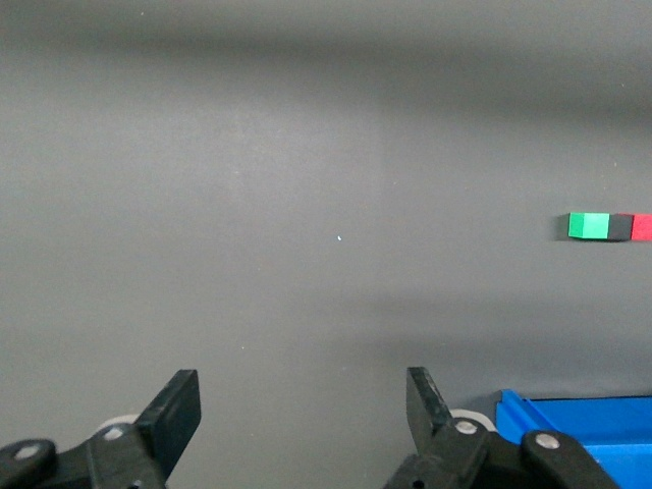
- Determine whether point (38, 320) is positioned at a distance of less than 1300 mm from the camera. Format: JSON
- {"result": true}
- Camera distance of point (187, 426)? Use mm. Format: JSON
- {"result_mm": 141}
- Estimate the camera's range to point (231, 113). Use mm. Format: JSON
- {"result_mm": 571}
